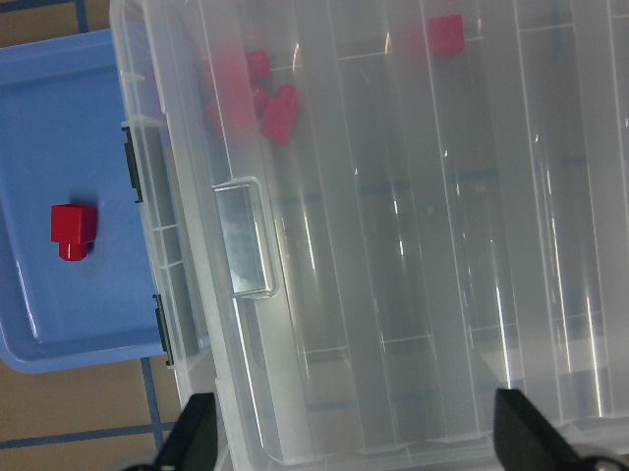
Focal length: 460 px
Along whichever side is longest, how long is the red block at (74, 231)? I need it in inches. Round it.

Approximately 2 inches.

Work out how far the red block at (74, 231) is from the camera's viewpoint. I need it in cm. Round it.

The camera is 46 centimetres from the red block at (74, 231).

